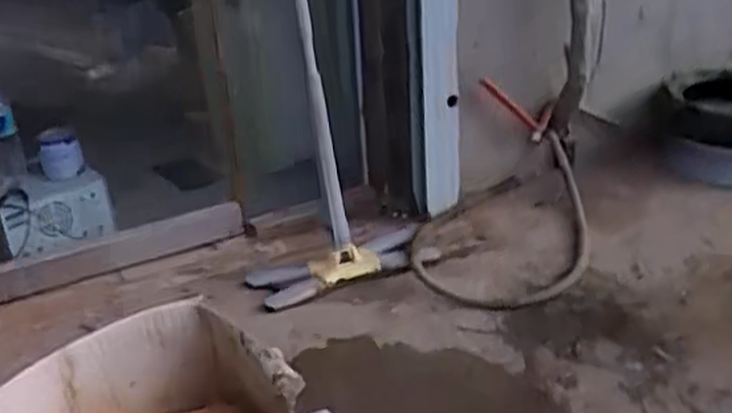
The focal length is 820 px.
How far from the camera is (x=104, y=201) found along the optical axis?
151.7cm

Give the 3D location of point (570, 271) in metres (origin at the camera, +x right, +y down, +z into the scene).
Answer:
(0.336, 0.109, 1.401)

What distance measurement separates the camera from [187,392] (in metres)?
1.063

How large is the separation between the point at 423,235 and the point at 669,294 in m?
0.416

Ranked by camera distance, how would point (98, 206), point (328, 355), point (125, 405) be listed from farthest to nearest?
point (98, 206)
point (328, 355)
point (125, 405)

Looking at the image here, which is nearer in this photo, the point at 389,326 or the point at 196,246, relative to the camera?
the point at 389,326

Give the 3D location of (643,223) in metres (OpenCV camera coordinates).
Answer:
(0.495, 0.033, 1.540)

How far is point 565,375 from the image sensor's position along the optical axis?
3.851 feet

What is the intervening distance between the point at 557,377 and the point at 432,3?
706mm

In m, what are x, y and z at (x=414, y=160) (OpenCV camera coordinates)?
(0.086, -0.083, 1.513)

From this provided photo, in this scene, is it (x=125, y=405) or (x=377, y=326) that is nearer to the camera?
(x=125, y=405)

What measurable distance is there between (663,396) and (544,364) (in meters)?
0.156

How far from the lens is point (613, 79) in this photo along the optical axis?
168.9 centimetres

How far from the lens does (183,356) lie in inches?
40.82

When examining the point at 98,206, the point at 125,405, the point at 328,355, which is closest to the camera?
the point at 125,405

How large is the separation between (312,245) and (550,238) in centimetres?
43.5

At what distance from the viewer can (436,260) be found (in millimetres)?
1468

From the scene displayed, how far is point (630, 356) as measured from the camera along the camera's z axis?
1.201 metres

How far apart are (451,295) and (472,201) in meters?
0.315

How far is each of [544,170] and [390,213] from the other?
0.325 meters

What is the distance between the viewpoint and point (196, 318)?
1.023m

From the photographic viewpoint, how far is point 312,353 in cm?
126.5

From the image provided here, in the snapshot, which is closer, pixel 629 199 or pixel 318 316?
pixel 318 316
